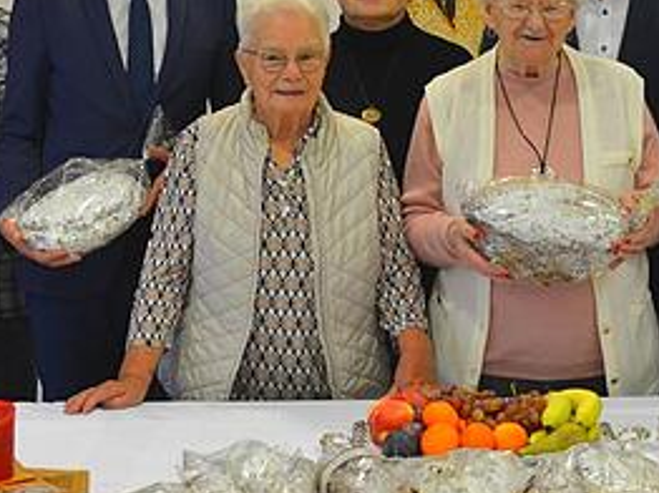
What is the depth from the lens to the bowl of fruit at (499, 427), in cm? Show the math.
Opposite edges: (365, 424), (602, 420)
Real size parallel to the image plane ≈ 39.4 cm
Size in the image = √((602 − 365)² + (424 − 420)²) = 237 px
Focal length ≈ 1470 px
Distance from the camera = focal length × real size ÷ size in the image = 1470 × 39.4 ÷ 237 = 244.4 cm
